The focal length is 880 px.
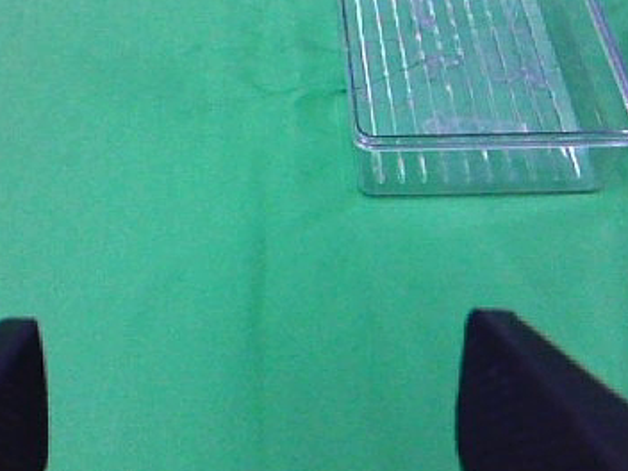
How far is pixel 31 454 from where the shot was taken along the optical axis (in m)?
0.113

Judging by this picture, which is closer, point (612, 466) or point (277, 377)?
point (612, 466)

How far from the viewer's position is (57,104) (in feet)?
1.559

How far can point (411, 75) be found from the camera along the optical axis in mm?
496

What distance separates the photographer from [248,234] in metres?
0.431

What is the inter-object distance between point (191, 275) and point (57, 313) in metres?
0.063

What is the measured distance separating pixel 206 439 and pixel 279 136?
0.168m

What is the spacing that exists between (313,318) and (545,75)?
0.203 metres

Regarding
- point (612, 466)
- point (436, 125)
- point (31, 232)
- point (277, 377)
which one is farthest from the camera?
point (436, 125)

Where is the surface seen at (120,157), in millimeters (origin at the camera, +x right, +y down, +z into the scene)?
(-102, -40, 456)

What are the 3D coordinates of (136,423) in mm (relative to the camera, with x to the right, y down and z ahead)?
(-75, 78, 375)

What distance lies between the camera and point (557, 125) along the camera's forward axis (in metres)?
0.477

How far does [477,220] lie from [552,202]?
0.040 m

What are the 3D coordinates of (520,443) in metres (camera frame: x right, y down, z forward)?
(0.023, 0.023, 0.104)

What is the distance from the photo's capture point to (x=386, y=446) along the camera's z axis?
0.375 meters

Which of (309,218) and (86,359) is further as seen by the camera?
(309,218)

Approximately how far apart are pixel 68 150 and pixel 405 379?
0.688ft

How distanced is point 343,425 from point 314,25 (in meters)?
0.246

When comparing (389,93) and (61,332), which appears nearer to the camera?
(61,332)

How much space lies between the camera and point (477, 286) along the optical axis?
0.420 m

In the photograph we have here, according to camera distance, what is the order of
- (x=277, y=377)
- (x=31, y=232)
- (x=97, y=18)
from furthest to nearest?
(x=97, y=18), (x=31, y=232), (x=277, y=377)

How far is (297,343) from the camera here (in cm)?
39.9

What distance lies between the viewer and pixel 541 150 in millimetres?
424
